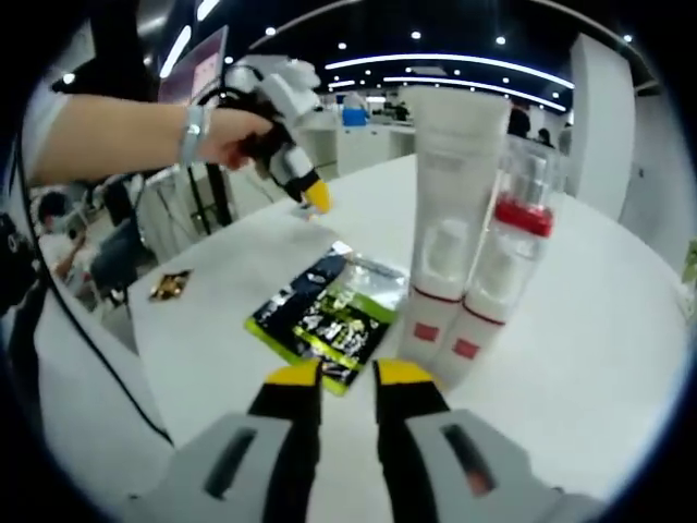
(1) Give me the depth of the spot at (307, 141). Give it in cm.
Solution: Roughly 307.6 cm.
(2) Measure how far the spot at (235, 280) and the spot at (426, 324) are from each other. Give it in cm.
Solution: Straight line: 23.4 cm.
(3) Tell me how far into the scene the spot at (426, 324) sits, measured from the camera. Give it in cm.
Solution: I'd estimate 12.5 cm.
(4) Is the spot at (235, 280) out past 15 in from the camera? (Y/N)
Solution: N
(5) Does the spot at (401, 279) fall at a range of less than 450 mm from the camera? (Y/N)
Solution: Y
